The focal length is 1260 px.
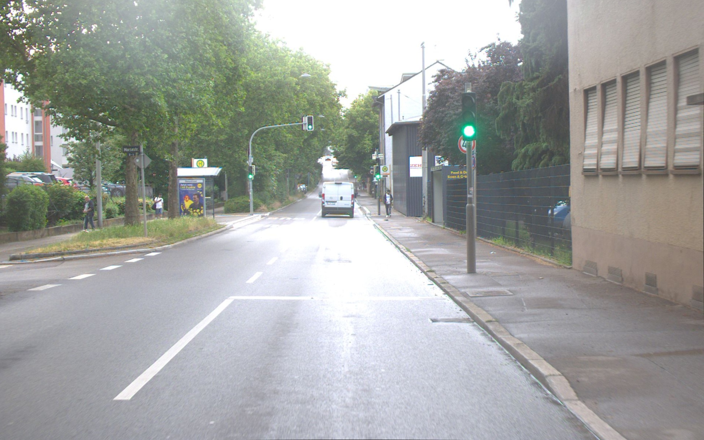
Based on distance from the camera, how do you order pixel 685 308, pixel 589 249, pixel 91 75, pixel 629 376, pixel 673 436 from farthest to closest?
pixel 91 75 > pixel 589 249 > pixel 685 308 > pixel 629 376 > pixel 673 436

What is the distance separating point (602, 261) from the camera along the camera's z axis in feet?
68.8

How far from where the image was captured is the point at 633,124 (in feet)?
60.4

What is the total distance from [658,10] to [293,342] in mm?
7107

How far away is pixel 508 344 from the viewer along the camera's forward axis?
1288 centimetres

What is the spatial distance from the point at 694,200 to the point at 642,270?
3019 millimetres

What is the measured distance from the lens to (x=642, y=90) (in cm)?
1819

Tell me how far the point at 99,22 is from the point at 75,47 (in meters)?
1.25

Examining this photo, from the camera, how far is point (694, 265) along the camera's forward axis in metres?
15.3

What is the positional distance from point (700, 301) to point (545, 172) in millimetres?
12685

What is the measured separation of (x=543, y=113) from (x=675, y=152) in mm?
9613

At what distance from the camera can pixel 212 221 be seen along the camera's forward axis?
164ft

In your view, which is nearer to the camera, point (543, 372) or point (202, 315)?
point (543, 372)

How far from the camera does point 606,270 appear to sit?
20519 mm

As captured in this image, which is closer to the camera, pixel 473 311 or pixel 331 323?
pixel 331 323

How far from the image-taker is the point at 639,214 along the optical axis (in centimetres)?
1805

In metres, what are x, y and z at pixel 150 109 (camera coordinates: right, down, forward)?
(-5.88, -3.11, 37.07)

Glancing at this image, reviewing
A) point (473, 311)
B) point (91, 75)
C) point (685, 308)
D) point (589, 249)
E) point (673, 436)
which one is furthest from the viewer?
point (91, 75)

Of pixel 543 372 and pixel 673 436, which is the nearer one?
pixel 673 436

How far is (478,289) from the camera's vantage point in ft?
62.4

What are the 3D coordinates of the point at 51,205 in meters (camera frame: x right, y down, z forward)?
(-11.73, -0.41, 49.43)

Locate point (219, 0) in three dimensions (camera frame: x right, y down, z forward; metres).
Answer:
(-4.48, -7.36, 43.21)

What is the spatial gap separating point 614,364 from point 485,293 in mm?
7803
